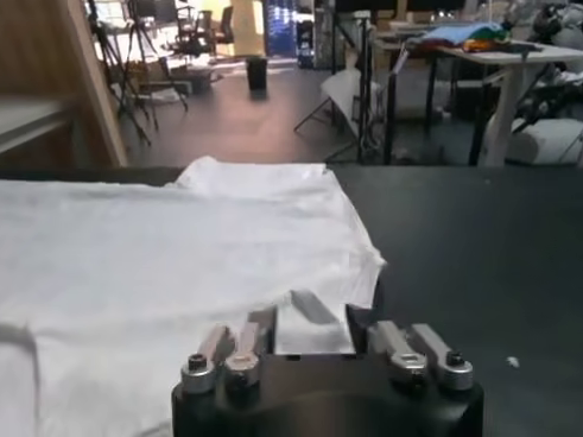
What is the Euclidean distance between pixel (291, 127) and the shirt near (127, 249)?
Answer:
About 3.3 m, straight-line.
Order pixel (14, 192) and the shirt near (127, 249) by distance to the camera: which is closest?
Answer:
The shirt near (127, 249), it seems.
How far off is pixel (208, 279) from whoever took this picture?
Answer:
0.3 m, roughly.
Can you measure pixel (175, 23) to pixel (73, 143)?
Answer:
Close to 5.2 m.
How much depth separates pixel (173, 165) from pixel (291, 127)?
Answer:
Just about 0.7 m.
